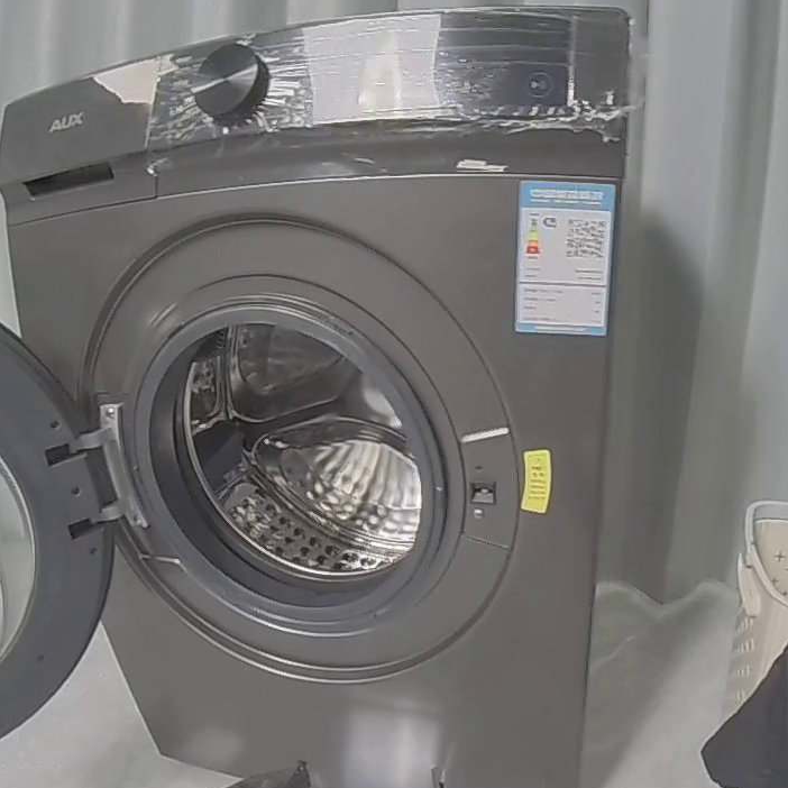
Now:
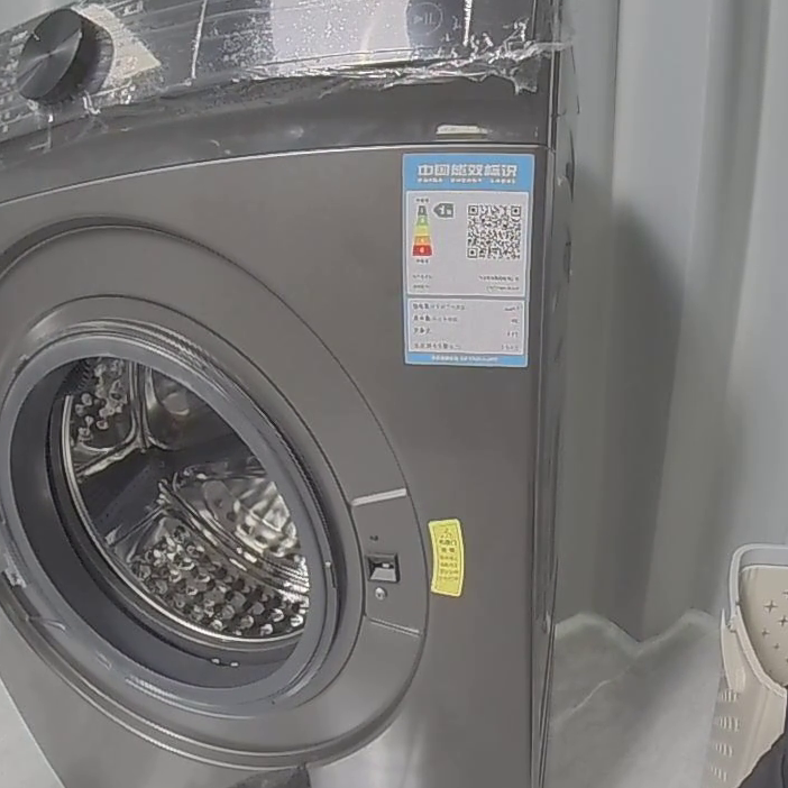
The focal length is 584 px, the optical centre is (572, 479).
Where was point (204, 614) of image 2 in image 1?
[297, 554]
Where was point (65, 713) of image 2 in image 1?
[162, 649]
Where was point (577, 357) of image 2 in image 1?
[618, 343]
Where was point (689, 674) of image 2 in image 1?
[707, 630]
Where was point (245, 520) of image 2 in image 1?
[316, 484]
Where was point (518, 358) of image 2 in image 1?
[599, 329]
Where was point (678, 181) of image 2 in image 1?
[699, 192]
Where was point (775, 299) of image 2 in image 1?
[782, 295]
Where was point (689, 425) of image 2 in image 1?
[707, 405]
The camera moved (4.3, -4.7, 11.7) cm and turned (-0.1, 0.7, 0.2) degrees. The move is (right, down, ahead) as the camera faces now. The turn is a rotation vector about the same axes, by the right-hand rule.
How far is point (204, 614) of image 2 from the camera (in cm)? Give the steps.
Same point in image 1: (297, 554)
Lens distortion: too large to triangulate
Depth by eye ≈ 51.4 cm
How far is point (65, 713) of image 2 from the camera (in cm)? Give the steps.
Same point in image 1: (162, 649)
Lens distortion: too large to triangulate
Depth by eye ≈ 45.7 cm
